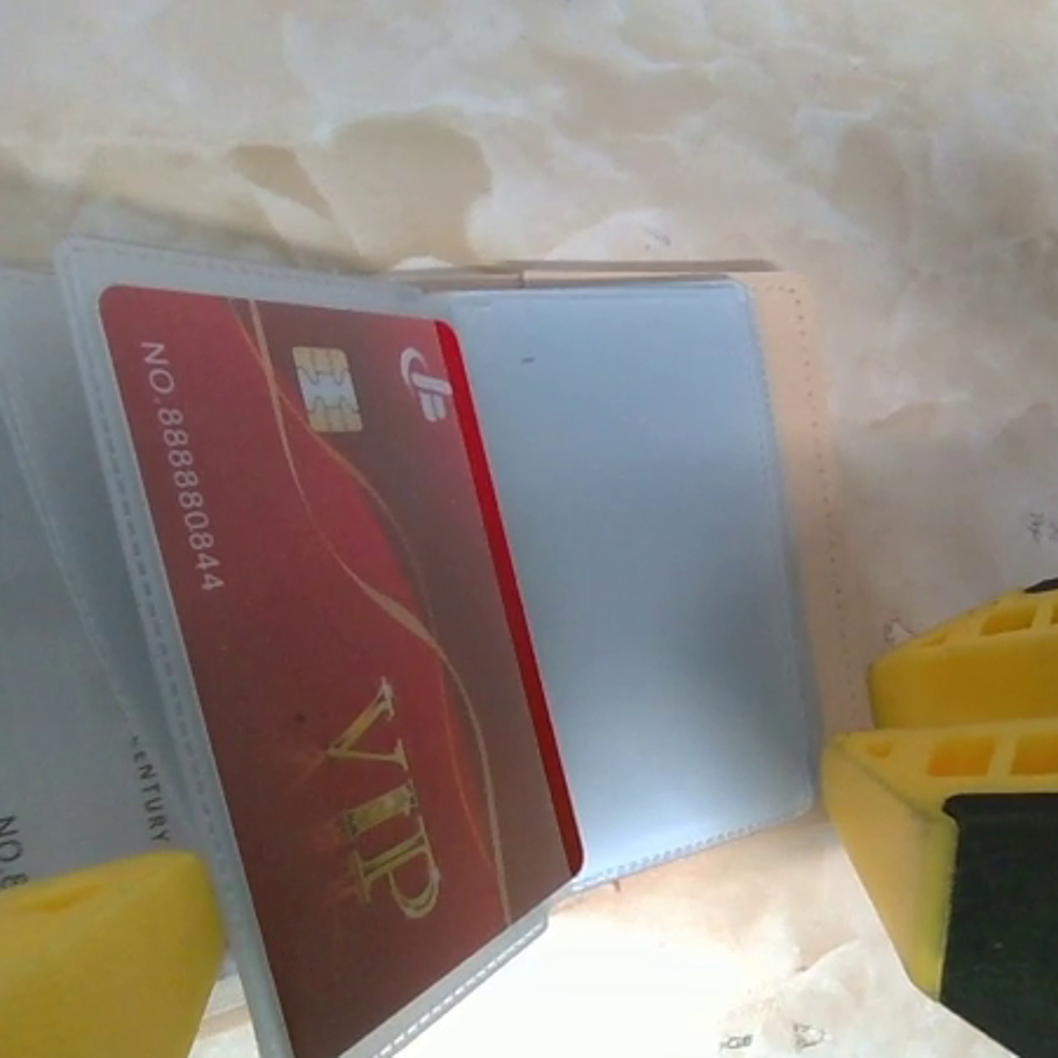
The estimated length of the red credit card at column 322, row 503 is 85 mm.
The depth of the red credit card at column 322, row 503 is 111 mm.
